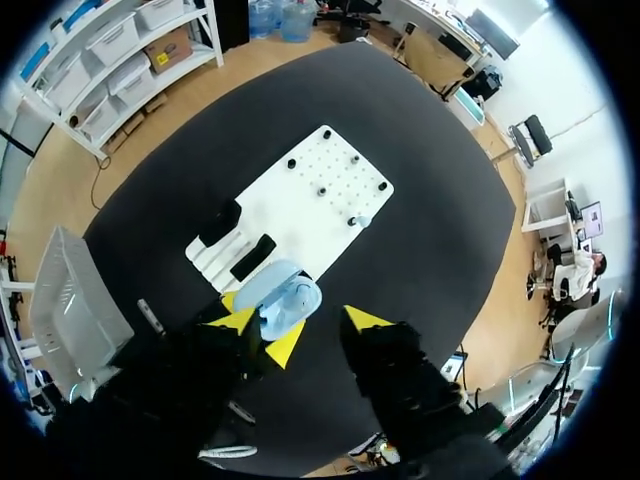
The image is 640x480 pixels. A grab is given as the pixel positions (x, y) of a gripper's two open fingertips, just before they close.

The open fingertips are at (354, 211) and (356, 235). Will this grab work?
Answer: Yes

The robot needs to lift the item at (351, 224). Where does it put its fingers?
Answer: [[351, 233], [360, 212]]

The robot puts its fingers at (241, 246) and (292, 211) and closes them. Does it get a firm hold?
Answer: No

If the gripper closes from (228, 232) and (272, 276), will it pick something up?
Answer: No

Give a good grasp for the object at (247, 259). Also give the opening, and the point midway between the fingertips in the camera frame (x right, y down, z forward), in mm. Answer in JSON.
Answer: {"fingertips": [[243, 247], [266, 270]], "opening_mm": 42, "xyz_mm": [-68, 33, 265]}

